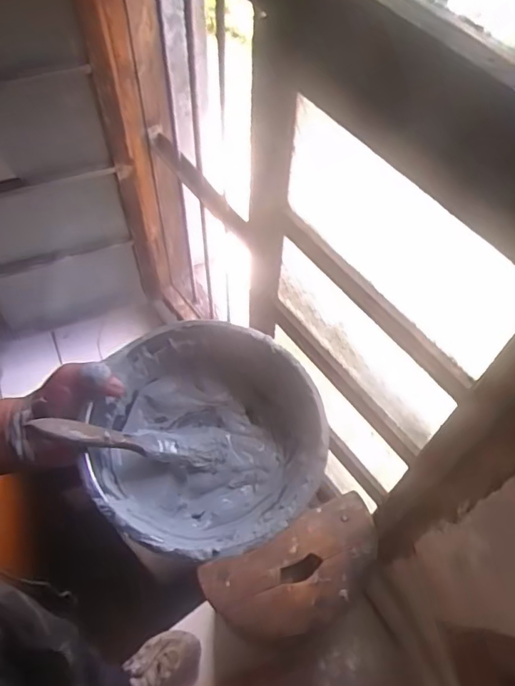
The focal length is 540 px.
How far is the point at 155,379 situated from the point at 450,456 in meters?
0.40

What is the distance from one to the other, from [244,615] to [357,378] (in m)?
0.42

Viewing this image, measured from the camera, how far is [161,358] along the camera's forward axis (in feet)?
1.67

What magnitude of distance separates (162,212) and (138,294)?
0.24m

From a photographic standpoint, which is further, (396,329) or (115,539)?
(115,539)

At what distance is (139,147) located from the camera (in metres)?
1.16

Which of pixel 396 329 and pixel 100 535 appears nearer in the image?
pixel 396 329

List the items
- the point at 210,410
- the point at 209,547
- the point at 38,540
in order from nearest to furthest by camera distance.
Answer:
the point at 209,547 < the point at 210,410 < the point at 38,540

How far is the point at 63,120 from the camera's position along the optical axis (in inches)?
40.14

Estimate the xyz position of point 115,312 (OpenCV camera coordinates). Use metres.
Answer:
(-0.377, -0.080, 1.438)

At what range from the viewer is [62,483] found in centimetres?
172.0

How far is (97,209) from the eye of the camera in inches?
46.69

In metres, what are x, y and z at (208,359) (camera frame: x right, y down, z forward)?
(-0.047, 0.016, 0.518)

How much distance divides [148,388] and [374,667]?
1.00m

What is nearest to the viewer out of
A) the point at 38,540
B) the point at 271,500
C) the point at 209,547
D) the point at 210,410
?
the point at 209,547

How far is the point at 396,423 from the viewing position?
787 mm

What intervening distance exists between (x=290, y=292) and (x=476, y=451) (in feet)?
1.24

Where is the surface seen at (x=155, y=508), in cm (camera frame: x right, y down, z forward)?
(-8.6, 14.0, 45.6)

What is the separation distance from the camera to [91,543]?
1.66 meters

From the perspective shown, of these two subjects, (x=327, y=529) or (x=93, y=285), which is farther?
(x=93, y=285)

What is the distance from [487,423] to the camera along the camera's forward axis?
1.952ft

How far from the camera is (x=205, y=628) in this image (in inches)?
44.67

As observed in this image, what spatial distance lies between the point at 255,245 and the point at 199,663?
0.82 meters
